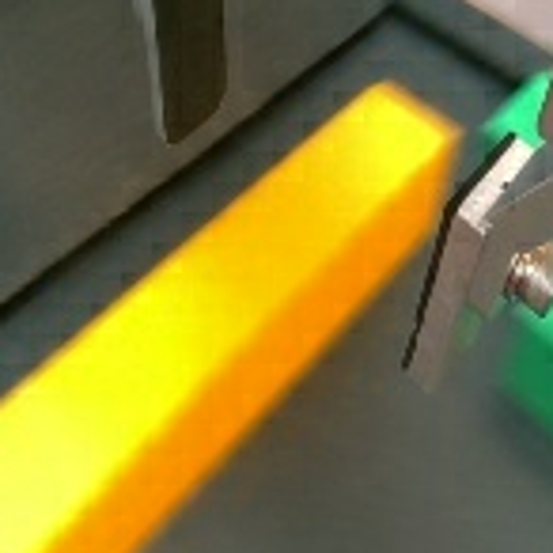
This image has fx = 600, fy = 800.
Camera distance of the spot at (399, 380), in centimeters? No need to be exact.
It's 21cm away.
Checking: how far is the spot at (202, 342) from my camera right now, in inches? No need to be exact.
The depth is 7in.
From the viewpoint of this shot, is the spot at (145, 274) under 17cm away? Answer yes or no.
no
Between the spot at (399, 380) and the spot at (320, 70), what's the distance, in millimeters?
Around 152mm.
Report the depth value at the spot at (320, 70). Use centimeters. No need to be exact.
32cm.
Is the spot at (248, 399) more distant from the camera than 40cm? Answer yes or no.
no
